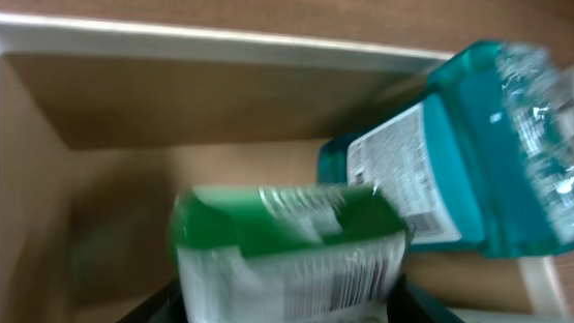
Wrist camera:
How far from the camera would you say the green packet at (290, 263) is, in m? Approximately 0.067 m
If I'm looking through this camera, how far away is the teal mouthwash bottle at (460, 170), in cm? Approximately 11.9 cm
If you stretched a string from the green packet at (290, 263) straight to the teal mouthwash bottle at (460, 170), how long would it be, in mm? Approximately 83 mm
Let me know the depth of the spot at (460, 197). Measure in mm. Approximately 121 mm
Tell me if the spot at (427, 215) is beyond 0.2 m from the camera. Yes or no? No
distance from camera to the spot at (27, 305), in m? Approximately 0.100 m
